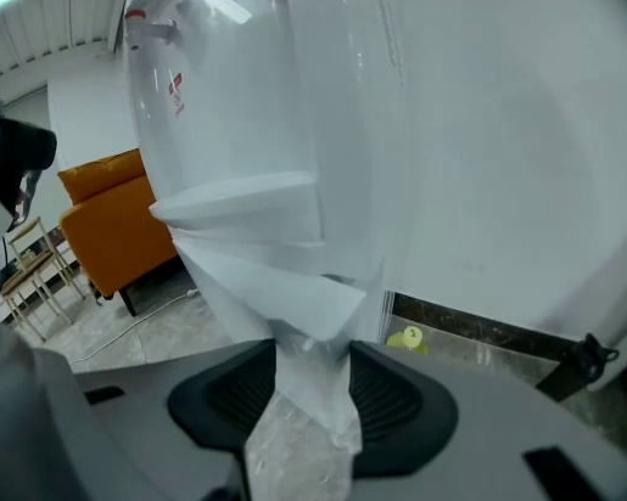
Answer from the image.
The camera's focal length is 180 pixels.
Q1. How far does the camera sit from point (289, 270) in centimeters? Use a full sentence.
A1. From where the picture was taken, point (289, 270) is about 11.9 cm away.

Q2. What is the distance between the camera and point (447, 296) in centimeters? Use a full sentence.
A2. Point (447, 296) has a depth from the camera of 38.4 cm.

Q3. How far from the camera would you say point (269, 375) is in centimeters? Use a full sentence.
A3. The camera is separated from point (269, 375) by 9.0 cm.

Q4. What's the camera's distance to point (278, 91) in centimeters? Use a full sentence.
A4. Point (278, 91) has a depth from the camera of 8.8 cm.

